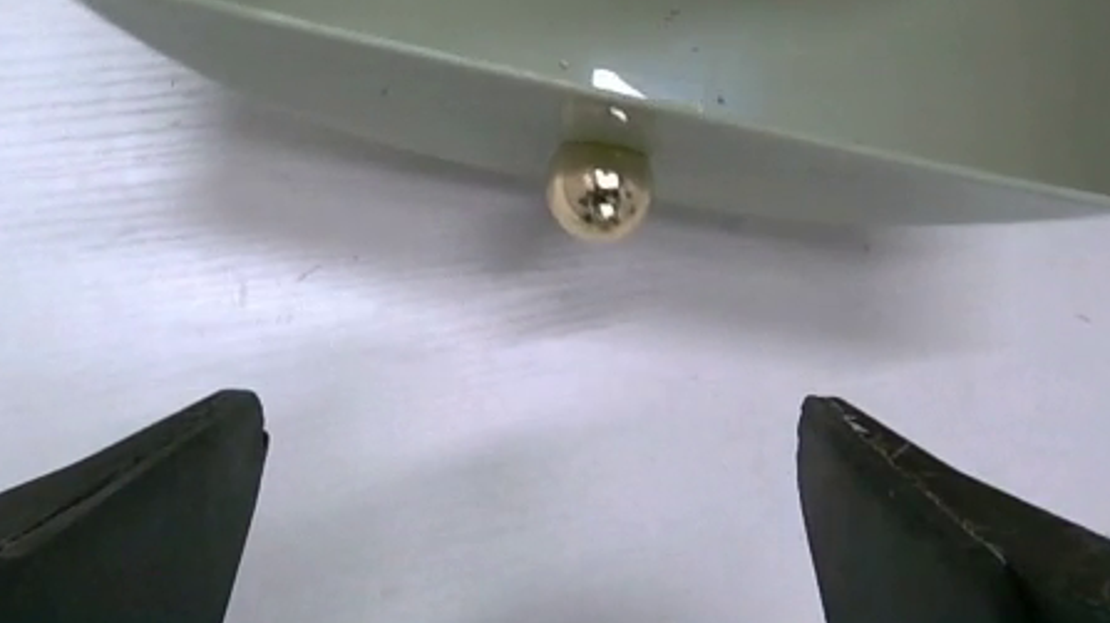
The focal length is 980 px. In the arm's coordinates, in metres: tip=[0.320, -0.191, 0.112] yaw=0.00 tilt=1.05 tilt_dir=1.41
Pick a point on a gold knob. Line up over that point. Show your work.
Gold knob: pixel (597, 192)
Spot straight below the gripper: (436, 430)
Error right in the picture ≈ 0.024 m
Error up in the picture ≈ 0.047 m
Picture right, in the arm's axes = (cos(yaw), sin(yaw)) = (cos(0.00), sin(0.00)) = (1.000, 0.000)
Picture up, in the arm's axes = (-sin(yaw), cos(yaw)) = (0.000, 1.000)
Move = error right × picture right + error up × picture up = 0.024 × (1.000, 0.000) + 0.047 × (0.000, 1.000) = (0.024, 0.047) m
New position = tip + move = (0.320, -0.191) + (0.024, 0.047) = (0.344, -0.144) m
Distance to move = √(0.024² + 0.047²) = 0.053 m
Already lined up (within 0.02 m)? 0.053 ≥ 0.02, so no
